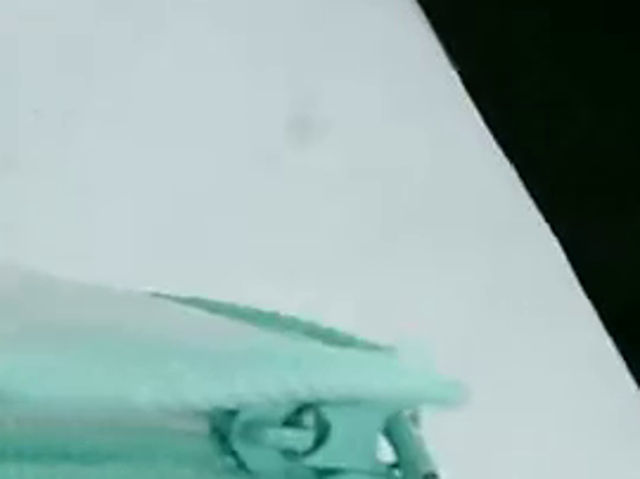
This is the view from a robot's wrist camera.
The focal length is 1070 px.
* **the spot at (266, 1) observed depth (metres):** 0.43
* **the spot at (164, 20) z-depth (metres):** 0.39
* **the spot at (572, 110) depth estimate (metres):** 0.66
